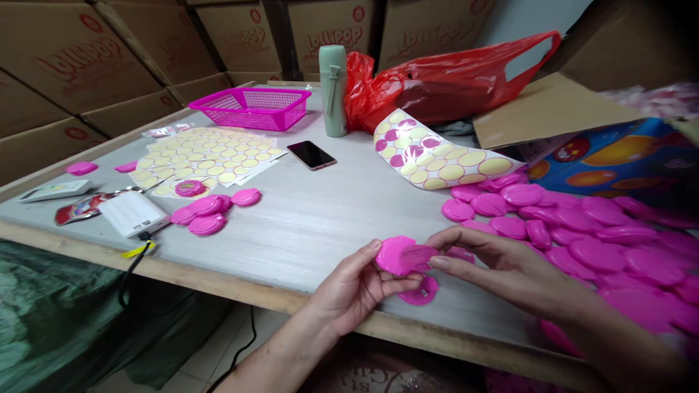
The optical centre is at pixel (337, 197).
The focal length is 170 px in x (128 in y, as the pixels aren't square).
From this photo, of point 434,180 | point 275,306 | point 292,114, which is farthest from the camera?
point 292,114

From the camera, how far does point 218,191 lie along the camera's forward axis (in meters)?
0.388

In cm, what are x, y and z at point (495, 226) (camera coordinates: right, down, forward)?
(26.9, 6.5, 29.3)

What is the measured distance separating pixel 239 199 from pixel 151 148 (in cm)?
44.0

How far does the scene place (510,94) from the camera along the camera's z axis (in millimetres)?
408

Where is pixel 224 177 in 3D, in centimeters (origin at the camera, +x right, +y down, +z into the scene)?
(-27.3, -6.5, 41.0)

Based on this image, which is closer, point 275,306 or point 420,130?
point 275,306

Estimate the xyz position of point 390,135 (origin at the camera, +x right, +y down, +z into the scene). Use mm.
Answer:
(132, -212, 440)

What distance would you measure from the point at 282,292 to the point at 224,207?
0.233m

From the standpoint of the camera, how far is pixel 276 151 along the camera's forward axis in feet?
1.573

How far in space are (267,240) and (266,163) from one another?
268mm

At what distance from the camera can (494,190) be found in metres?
0.332

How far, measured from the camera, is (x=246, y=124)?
590 millimetres

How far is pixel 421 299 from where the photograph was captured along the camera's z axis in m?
0.221

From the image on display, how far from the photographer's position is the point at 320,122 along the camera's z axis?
0.618 metres

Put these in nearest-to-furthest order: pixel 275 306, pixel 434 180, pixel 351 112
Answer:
pixel 275 306 → pixel 434 180 → pixel 351 112

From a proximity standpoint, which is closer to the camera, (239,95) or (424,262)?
(424,262)

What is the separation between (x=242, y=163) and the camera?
0.439 meters

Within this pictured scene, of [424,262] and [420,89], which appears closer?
[424,262]

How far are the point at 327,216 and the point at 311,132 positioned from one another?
415mm

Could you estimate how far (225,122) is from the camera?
0.608m

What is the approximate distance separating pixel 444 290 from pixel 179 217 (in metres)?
0.475

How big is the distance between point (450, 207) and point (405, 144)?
0.732 feet
